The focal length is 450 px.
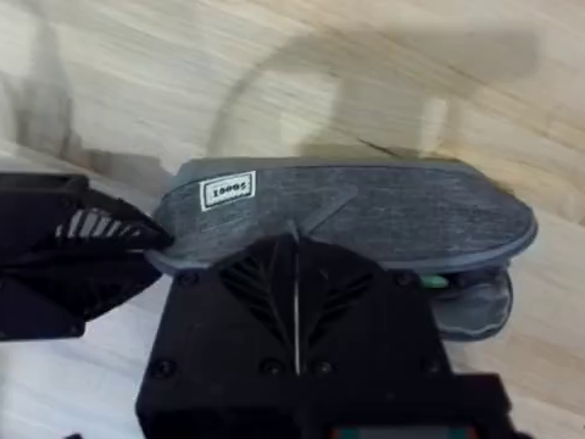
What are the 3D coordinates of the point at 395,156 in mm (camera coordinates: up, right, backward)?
(44, 71, -307)

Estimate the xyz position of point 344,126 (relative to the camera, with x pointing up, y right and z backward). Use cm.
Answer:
(6.4, 3.6, -30.5)

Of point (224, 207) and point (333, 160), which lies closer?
point (224, 207)

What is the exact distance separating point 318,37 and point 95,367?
1.018ft

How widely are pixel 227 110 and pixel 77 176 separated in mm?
108

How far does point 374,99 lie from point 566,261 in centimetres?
18.1

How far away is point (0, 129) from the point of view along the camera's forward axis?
0.321 meters

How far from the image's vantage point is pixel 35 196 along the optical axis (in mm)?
219

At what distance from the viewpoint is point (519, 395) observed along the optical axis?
35.1cm

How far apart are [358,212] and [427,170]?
0.060 m

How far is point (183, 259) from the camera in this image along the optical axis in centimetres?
25.1

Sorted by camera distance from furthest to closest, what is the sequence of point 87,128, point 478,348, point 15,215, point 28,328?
point 478,348 > point 87,128 > point 28,328 > point 15,215

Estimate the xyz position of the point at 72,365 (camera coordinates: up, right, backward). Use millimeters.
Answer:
(-120, -181, -369)

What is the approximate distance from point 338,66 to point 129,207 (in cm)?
16.1

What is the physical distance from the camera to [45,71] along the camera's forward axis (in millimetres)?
308

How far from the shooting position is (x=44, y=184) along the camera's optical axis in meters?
0.228

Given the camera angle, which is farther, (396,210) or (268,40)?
(268,40)

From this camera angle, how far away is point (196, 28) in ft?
0.965

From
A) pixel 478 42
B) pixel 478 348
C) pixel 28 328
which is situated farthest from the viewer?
pixel 478 348

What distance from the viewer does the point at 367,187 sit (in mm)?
259

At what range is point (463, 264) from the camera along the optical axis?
23.5 cm

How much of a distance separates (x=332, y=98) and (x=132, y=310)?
223 millimetres

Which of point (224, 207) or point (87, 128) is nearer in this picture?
point (224, 207)
